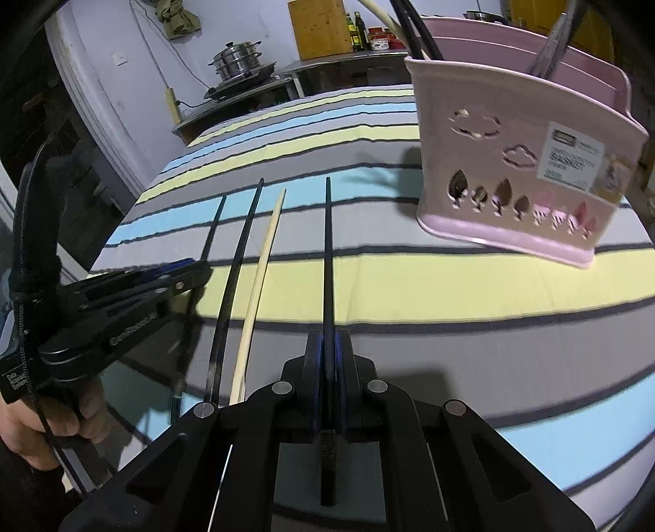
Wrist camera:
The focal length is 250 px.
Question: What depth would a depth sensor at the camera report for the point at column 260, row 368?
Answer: 131mm from the camera.

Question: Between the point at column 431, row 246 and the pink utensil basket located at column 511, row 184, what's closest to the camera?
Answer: The pink utensil basket located at column 511, row 184 is closer to the camera.

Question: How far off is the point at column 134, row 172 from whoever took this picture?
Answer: Looks like 940mm.

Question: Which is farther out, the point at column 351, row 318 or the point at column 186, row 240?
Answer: The point at column 186, row 240 is further.

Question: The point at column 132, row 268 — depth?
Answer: Maybe 240mm.

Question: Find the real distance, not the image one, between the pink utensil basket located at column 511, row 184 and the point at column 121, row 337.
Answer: That's roughly 212mm.

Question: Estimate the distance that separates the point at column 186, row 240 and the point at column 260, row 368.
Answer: About 172mm, straight-line.

